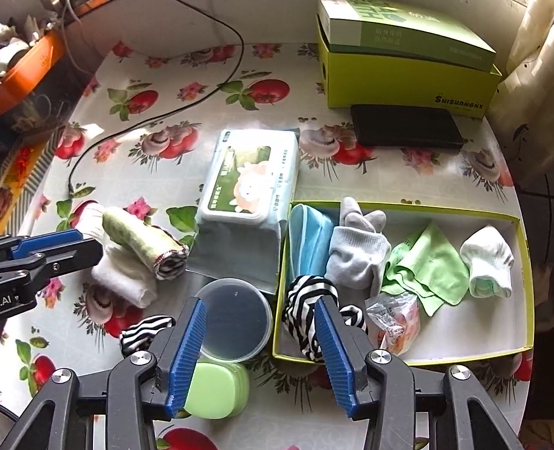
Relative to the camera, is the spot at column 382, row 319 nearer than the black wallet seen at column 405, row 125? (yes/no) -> yes
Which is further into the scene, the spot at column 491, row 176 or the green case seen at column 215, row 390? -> the spot at column 491, row 176
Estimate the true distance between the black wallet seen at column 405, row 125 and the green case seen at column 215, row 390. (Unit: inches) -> 15.2 in
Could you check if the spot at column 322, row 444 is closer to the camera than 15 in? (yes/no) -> yes
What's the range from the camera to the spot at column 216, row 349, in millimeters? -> 207 mm
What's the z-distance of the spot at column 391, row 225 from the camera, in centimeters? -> 28.9 cm
